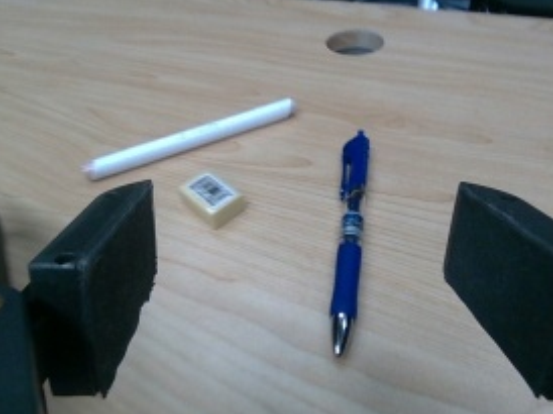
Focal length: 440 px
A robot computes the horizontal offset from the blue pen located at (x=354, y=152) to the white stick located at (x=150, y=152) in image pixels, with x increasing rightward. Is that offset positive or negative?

Negative.

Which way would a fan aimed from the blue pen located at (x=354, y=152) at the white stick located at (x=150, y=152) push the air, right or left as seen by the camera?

Left.

